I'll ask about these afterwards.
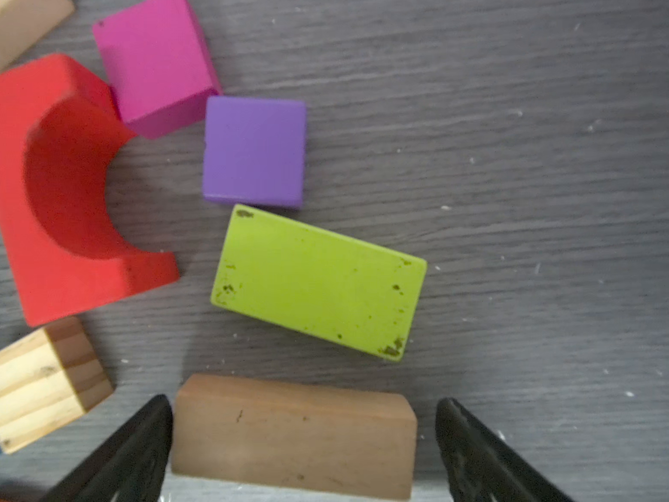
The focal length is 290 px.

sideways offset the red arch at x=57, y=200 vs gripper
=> Left: 6.9 cm.
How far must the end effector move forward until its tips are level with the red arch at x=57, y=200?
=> Approximately 1.8 cm.
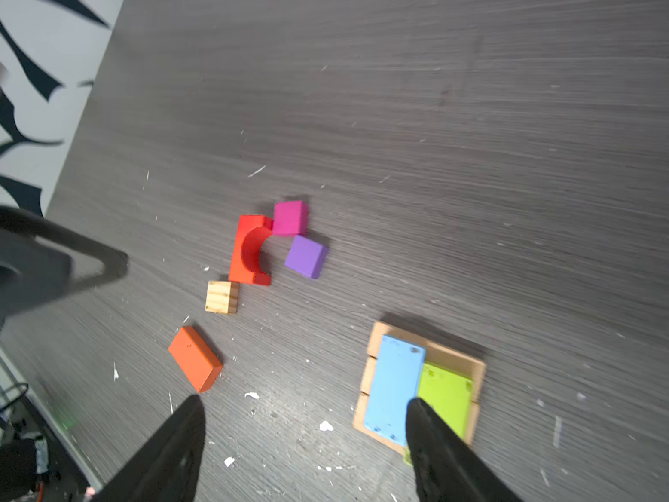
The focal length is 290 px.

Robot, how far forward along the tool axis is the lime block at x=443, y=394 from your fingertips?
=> Approximately 6.0 cm.
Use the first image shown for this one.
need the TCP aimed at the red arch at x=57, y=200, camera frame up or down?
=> Up.
